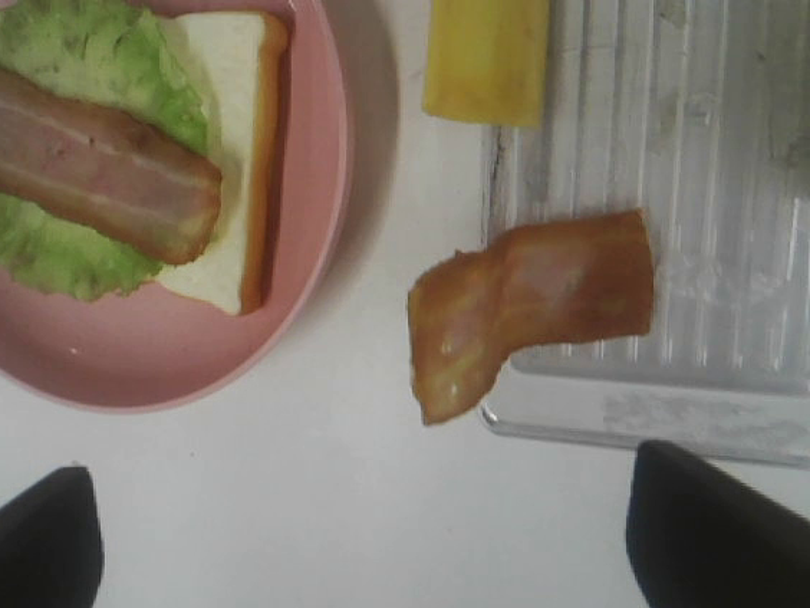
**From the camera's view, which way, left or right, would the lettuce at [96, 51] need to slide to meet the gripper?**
right

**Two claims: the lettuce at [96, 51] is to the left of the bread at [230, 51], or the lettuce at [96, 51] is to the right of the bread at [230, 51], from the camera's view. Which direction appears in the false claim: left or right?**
right

